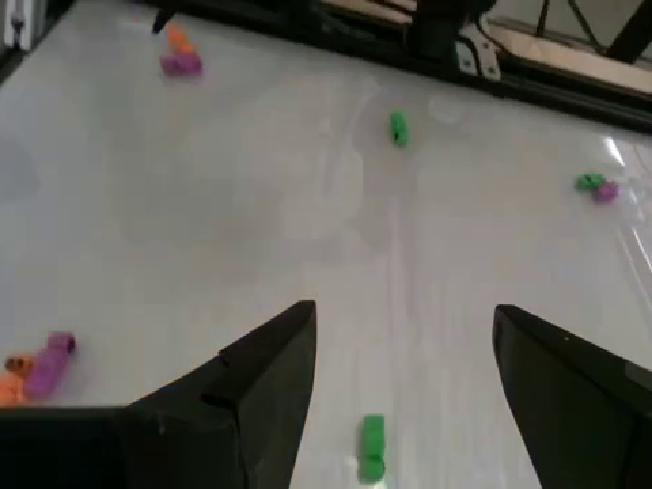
What's the z-distance of the surface at 239,299 from the camera?
(a) 17cm (b) 29cm (c) 50cm
Answer: b
What's the z-distance of the surface at 95,372 from the camera?
(a) 25cm (b) 37cm
Answer: a
What's the z-distance of the surface at 367,372 from the camera?
(a) 28cm (b) 126cm (c) 46cm (d) 76cm
Answer: a
What's the z-distance of the surface at 353,254 from the camera?
(a) 33cm (b) 100cm (c) 19cm (d) 58cm
Answer: a
What's the z-distance of the surface at 118,34 from the camera?
(a) 43cm (b) 73cm
Answer: a
